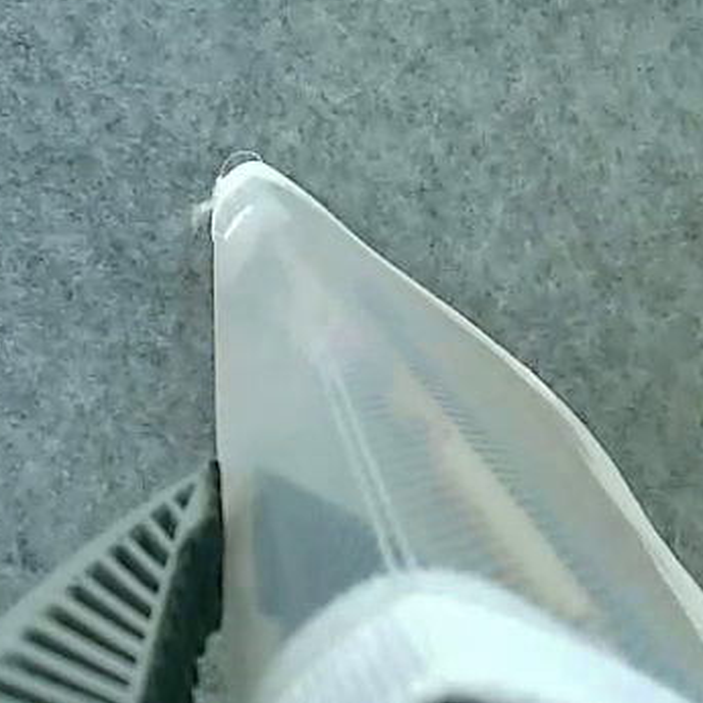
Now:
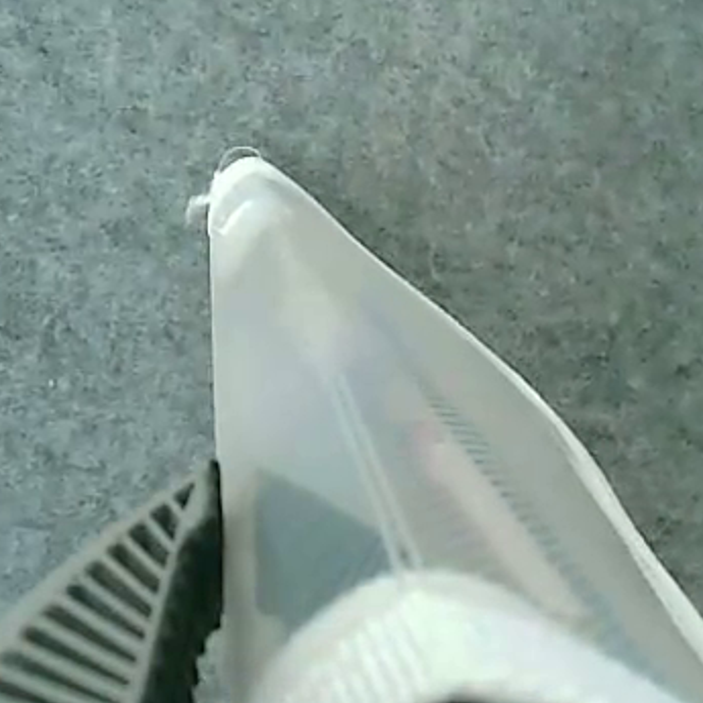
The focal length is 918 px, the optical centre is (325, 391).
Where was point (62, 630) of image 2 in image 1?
on the gripper
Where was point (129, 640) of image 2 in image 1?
on the gripper
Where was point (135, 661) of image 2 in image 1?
on the gripper
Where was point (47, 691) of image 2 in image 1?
on the gripper
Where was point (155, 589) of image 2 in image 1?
on the gripper
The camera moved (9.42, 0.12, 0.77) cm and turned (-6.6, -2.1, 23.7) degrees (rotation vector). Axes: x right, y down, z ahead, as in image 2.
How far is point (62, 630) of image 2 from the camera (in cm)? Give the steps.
In image 1: it moves with the camera, so can't triangulate
Depth ≈ 9.7 cm
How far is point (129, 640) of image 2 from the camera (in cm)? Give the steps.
In image 1: it moves with the camera, so can't triangulate
Depth ≈ 9.8 cm
